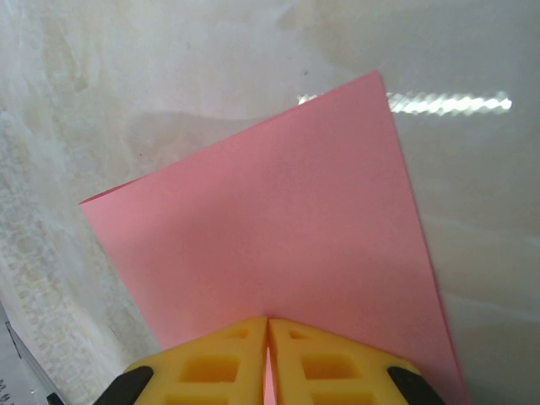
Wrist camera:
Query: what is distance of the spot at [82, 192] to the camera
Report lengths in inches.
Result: 5.9 in.
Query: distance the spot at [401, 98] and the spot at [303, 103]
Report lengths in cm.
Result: The distance is about 1.8 cm.
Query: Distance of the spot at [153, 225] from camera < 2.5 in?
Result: nope
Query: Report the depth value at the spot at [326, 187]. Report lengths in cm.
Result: That's 6.6 cm.
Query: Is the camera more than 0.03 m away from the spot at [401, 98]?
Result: yep
